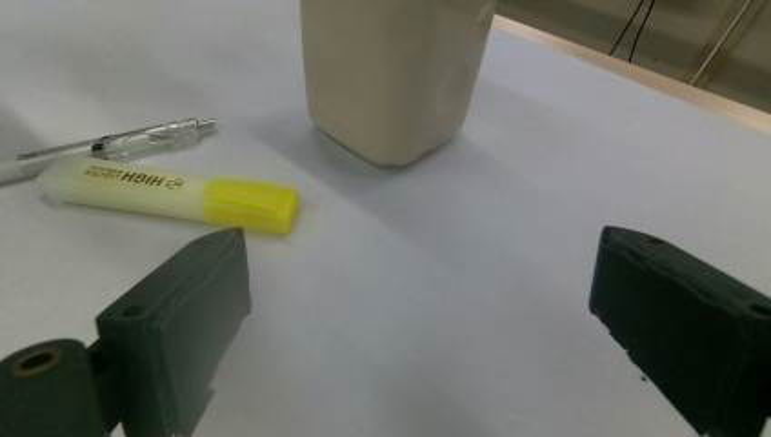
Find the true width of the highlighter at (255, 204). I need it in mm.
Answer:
22 millimeters
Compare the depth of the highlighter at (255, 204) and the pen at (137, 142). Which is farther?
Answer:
The pen
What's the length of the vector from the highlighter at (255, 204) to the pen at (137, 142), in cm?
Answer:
9.1 centimeters
